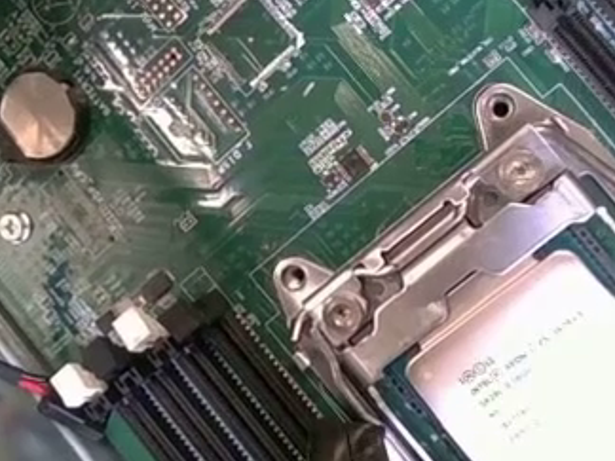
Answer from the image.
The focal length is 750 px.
What is the depth value of the round coin battery @ (x=37, y=114) in m?
Answer:
0.170 m
Tell me the distance from the viewpoint to the spot at pixel (x=245, y=122). Measure in m.
Answer:
0.164 m
What distance is the spot at pixel (x=8, y=12) from the camera at in m?
Answer:
0.175 m
Please tell me the depth of the spot at pixel (x=167, y=33) as seen from the camera. Measure in m.
Answer:
0.166 m
Determine whether the spot at pixel (x=162, y=302) or the spot at pixel (x=492, y=367) is closer to the camera.
Answer:
the spot at pixel (x=492, y=367)
Camera distance of the metal retention bracket @ (x=441, y=241) in m?
Answer:
0.151 m
depth of the spot at pixel (x=604, y=10)
Measure in m.
Answer:
0.142 m
Along the viewing direction, how far away is the spot at pixel (x=564, y=95) in m?
Answer:
0.149 m
